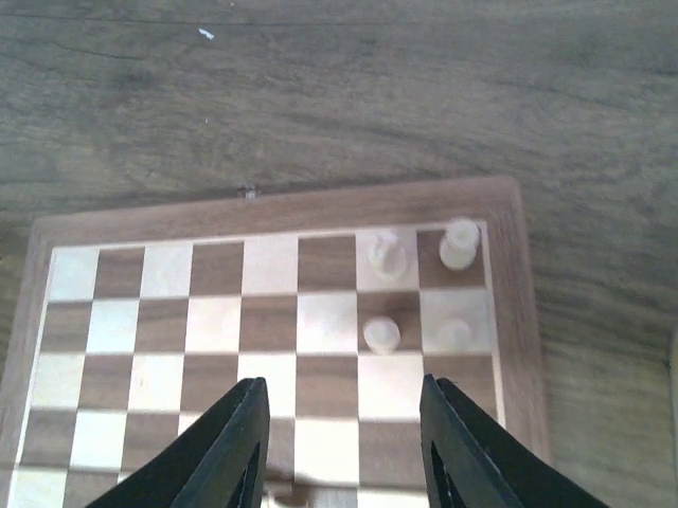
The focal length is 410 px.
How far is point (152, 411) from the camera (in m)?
0.212
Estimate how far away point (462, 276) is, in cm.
19.7
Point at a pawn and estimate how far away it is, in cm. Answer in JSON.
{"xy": [460, 240], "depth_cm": 17.0}
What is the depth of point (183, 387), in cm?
21.2
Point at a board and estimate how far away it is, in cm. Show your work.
Pixel: (154, 323)
Opposite edges: (27, 380), (536, 334)
Size in the image = √((536 - 27)² + (380 - 334)²) = 511 px
Physical size ≈ 27.1 cm
Depth = focal length · physical size / size in the image = 410 · 27.1 / 511 = 21.7 cm
